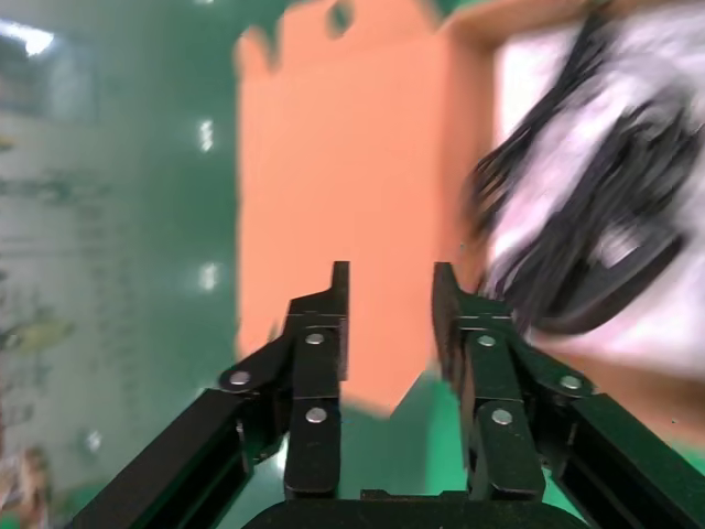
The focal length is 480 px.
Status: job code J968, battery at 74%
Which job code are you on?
My job code is J968.
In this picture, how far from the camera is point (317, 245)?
39.8 cm
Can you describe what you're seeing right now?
My two black gripper fingers are in front of an open orange-brown cardboard box holding bundled black cable, on a green surface with blurry printed markings to the left.
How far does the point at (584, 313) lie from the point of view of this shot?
28.7 cm
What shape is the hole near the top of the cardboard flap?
The hole is rounded.
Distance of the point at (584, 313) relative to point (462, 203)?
10.8 cm
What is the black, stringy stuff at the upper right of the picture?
Bundled black cable
